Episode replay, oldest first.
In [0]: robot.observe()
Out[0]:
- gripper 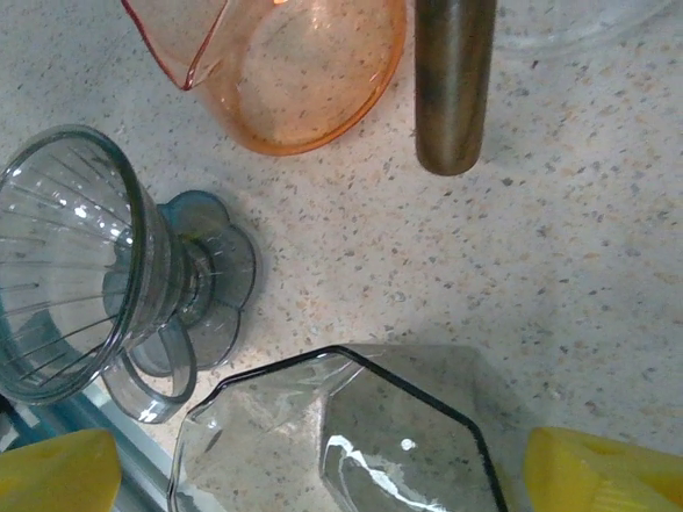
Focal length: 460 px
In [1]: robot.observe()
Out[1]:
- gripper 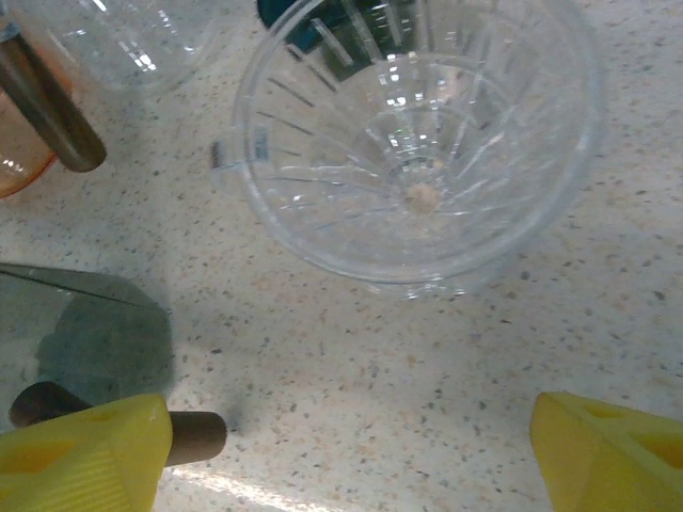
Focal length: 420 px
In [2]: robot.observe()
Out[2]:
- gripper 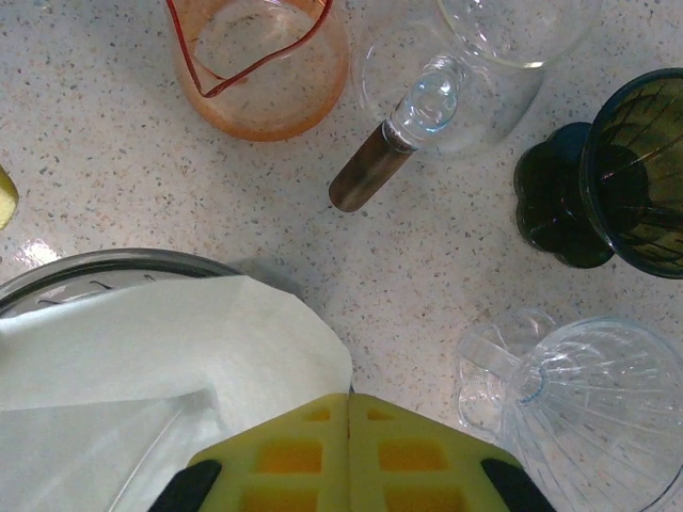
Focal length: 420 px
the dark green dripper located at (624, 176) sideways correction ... 17.6 centimetres to the right
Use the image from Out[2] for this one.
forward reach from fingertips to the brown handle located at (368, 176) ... 13.6 centimetres
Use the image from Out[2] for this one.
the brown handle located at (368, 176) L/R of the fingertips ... right
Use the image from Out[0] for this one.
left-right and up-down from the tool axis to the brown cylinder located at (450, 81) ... 3.6 centimetres to the right, 6.7 centimetres up
